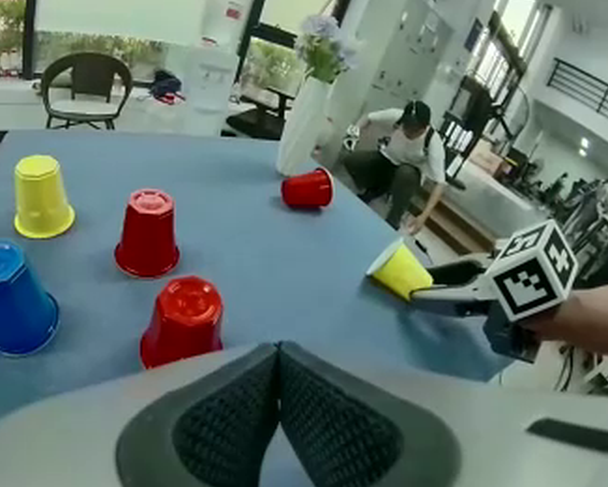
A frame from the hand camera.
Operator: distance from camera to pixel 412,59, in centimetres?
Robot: 228.0
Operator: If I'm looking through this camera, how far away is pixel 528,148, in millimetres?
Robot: 5317
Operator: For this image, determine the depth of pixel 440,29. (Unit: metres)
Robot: 2.189
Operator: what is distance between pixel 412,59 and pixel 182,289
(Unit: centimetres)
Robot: 295.4
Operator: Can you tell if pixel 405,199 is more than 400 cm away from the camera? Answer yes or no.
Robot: no
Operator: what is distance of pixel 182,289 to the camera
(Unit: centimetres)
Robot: 20.3
